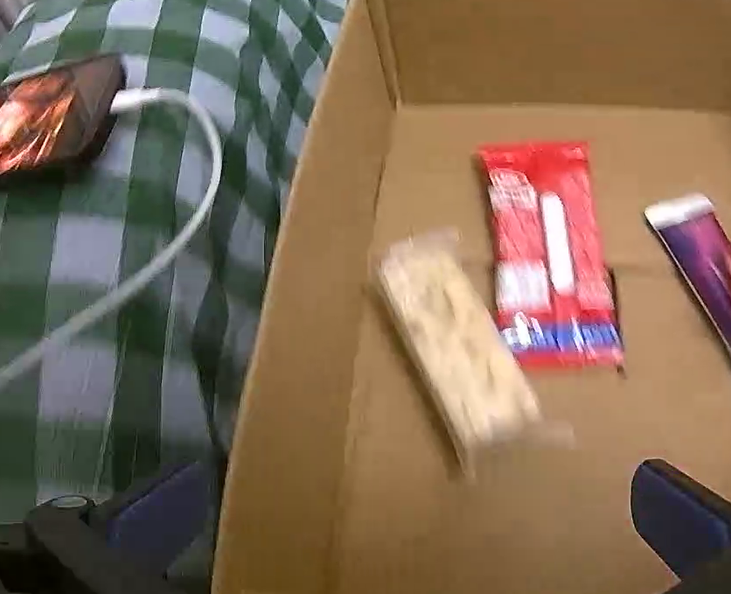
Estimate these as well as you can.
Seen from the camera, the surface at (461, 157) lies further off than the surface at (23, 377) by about 163 millimeters.
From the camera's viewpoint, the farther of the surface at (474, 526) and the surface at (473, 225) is the surface at (473, 225).
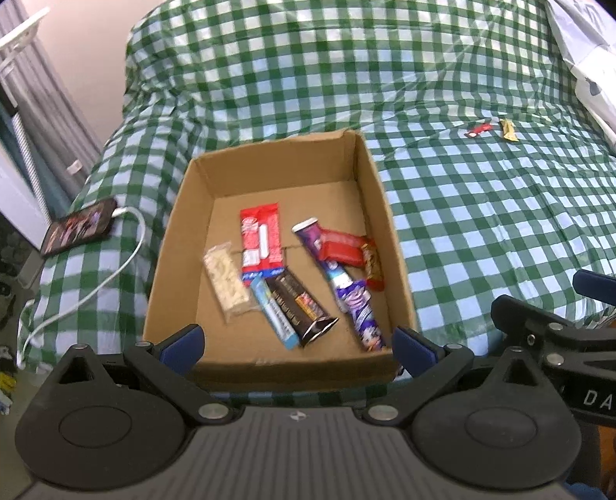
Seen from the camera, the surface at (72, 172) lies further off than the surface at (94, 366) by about 549 millimeters.
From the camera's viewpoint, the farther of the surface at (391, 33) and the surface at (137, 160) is the surface at (391, 33).
